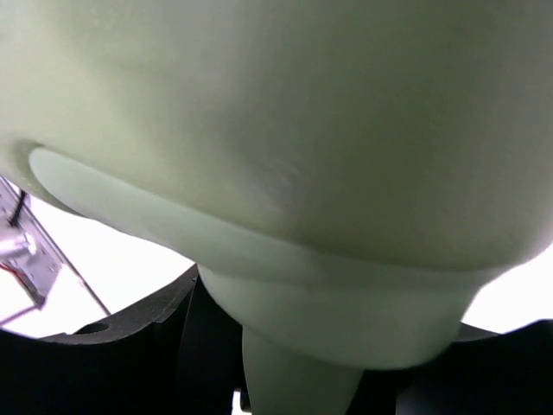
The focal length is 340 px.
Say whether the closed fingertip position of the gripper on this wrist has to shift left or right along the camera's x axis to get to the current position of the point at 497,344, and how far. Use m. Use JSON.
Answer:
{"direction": "right", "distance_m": 0.028}

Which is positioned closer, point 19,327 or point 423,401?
point 423,401

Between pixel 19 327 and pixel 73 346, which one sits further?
pixel 19 327

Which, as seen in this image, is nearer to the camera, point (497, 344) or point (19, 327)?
point (497, 344)

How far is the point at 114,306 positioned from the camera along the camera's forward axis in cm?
45.9

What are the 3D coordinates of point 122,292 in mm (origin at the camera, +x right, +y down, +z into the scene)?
(-212, 107, 446)

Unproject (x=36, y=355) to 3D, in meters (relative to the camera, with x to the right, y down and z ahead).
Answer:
(-0.028, 0.016, 0.038)

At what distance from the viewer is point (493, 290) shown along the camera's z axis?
0.254 metres

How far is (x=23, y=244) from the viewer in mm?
513

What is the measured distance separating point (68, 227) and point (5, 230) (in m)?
0.132

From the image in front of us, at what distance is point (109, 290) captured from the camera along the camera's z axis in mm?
457

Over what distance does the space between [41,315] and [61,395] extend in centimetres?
63.4

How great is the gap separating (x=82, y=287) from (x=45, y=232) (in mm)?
105

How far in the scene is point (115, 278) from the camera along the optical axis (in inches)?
17.59

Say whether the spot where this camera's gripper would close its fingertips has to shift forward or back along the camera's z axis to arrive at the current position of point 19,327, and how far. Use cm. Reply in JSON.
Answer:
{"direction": "forward", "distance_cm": 43.4}

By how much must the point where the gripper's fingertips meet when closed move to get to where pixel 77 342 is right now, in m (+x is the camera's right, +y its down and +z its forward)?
(-0.022, -0.006, -0.108)

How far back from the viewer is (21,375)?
0.036 metres

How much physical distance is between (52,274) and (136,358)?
0.555 metres

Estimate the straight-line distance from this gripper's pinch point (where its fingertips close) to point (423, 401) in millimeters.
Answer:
95

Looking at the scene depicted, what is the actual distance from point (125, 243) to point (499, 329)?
1.320 feet

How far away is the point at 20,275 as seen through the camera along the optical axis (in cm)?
53.6

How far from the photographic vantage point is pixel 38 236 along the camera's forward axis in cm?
51.1

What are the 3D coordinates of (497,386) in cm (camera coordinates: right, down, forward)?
(2.6, 2.1, 4.1)

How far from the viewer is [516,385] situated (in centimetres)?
3.7
